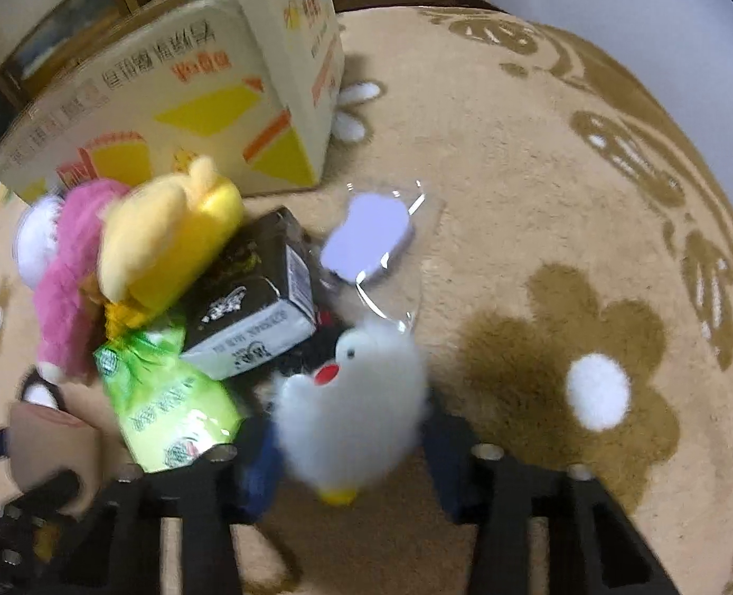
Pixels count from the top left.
Operator: Is it the black carton at (250, 311) or the spot at pixel (218, 133) that's closer to the camera?
Robot: the black carton at (250, 311)
Operator: Camera-to-green tissue pack at (171, 406) range?
Robot: 100 millimeters
Operator: Between the spot at pixel (500, 116) and the spot at pixel (120, 148), what's closest to the camera?
Robot: the spot at pixel (120, 148)
Operator: the depth at the white fluffy chick at (356, 400)?
Robot: 95 millimeters
Operator: Which has the lower depth value, the spot at pixel (301, 497) or the spot at pixel (177, 78)?
Robot: the spot at pixel (177, 78)
Operator: How far away from the viewer does the spot at pixel (433, 150) sit?
Robot: 163 millimeters
